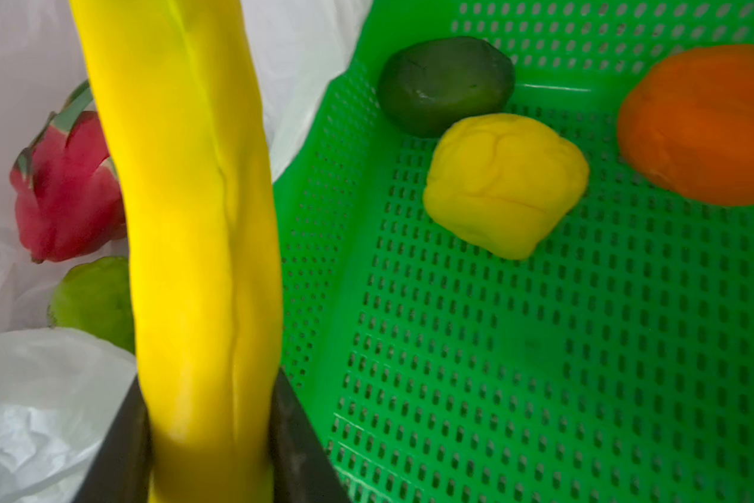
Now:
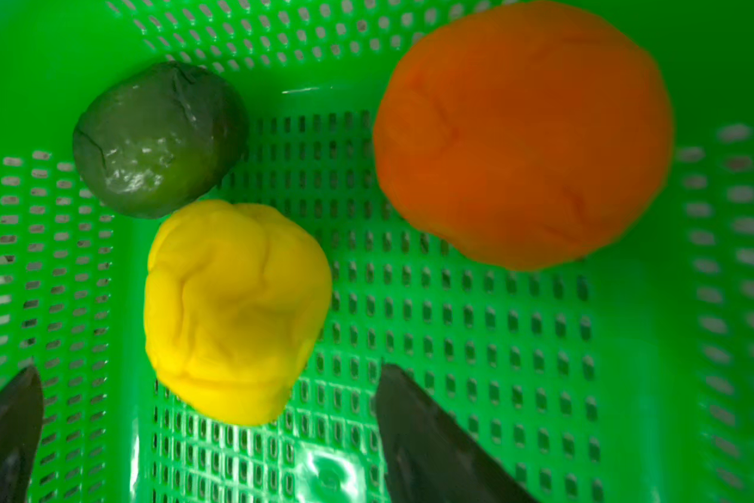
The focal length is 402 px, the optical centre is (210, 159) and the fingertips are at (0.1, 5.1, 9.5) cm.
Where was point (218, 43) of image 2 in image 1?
[505, 36]
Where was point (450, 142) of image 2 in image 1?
[703, 103]
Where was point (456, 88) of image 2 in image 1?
[710, 76]
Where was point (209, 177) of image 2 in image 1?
[489, 109]
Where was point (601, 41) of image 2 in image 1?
out of view
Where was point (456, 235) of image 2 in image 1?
[701, 157]
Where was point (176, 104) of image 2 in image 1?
[485, 56]
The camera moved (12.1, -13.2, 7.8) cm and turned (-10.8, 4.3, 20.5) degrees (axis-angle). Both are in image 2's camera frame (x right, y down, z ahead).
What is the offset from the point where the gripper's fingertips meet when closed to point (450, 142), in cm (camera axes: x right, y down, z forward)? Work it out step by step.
Match in image 1: (703, 103)
Lens distortion: small
Without the rotation = (703, 103) rotated by (10.8, -4.3, -20.5) degrees = (608, -135)
Shift in y = -135 - 142 = -277 px
Pixels from centre = -135 - 159 = -294 px
Depth = (focal length · move down - pixels from centre · move ahead) / shift = (402 · (-13.2) - (-294) · 7.8) / (-277) = (-5306.4 - (-2293.2)) / (-277) = -3013.2 / (-277) = 10.9 cm
Right of the camera = (x - centre x) · depth / focal length = (450 - 210) · 10.9 / 402 = 6.5 cm
Down from the camera = (y - centre y) · depth / focal length = (142 - 159) · 10.9 / 402 = -0.5 cm
Offset = (right, down, depth) - fingertips = (6.5, -0.5, 10.9) - (0.1, 5.1, 9.5) = (6.4, -5.6, 1.4) cm
Would closing now pinch that exact spot? no
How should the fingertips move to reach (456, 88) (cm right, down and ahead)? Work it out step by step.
Match in image 1: (710, 76)
Lens distortion: small
Without the rotation = (710, 76) rotated by (10.8, -4.3, -20.5) degrees = (611, -167)
Shift in y = -167 - 88 = -255 px
Pixels from centre = -167 - 159 = -326 px
Depth = (focal length · move down - pixels from centre · move ahead) / shift = (402 · (-13.2) - (-326) · 7.8) / (-255) = (-5306.4 - (-2542.8)) / (-255) = -2763.6 / (-255) = 10.8 cm
Right of the camera = (x - centre x) · depth / focal length = (456 - 210) · 10.8 / 402 = 6.6 cm
Down from the camera = (y - centre y) · depth / focal length = (88 - 159) · 10.8 / 402 = -1.9 cm
Offset = (right, down, depth) - fingertips = (6.6, -1.9, 10.8) - (0.1, 5.1, 9.5) = (6.5, -7.0, 1.3) cm
Would closing now pinch that exact spot? no
